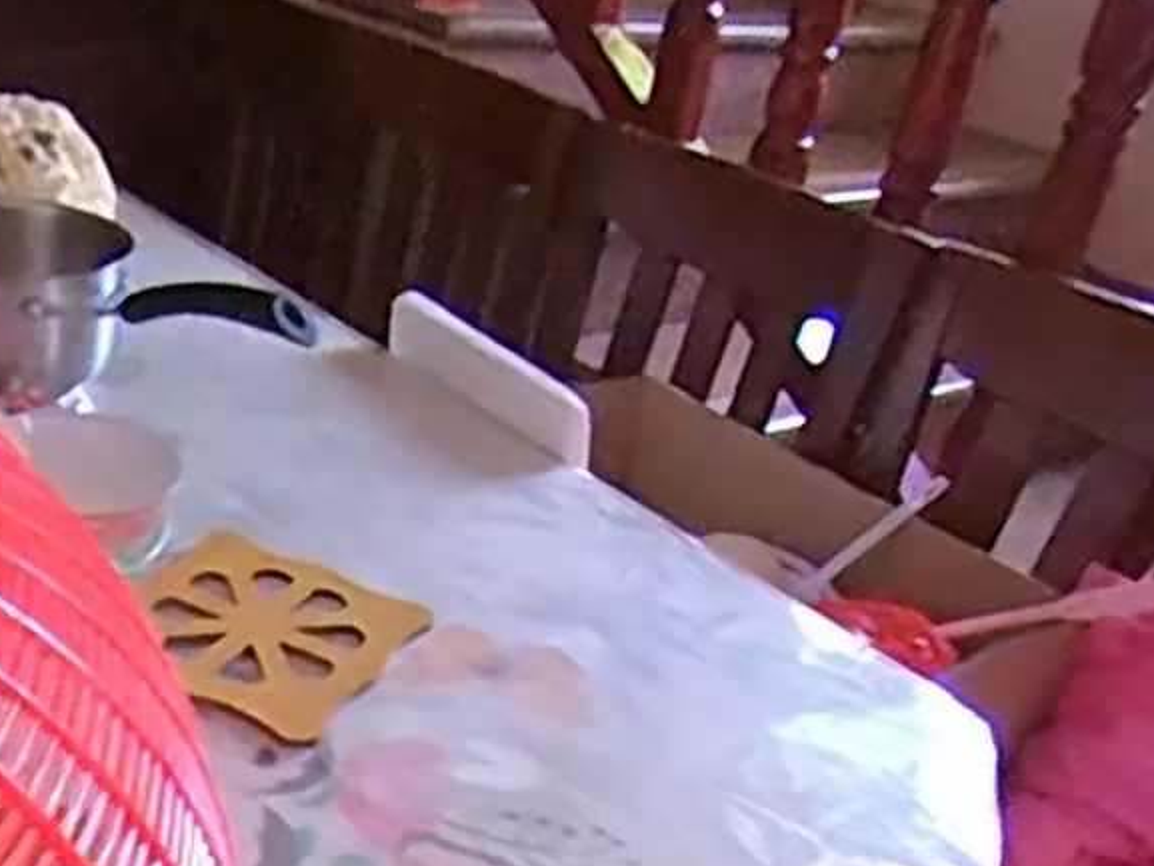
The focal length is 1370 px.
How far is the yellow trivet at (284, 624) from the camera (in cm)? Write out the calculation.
Edges: (134, 582), (376, 680)
Real span ≈ 13.3 cm
Span in pixels = √((376 - 134)² + (680 - 582)²) = 261 px
Depth = focal length · real span / span in pixels = 1370 · 13.3 / 261 = 69.8 cm
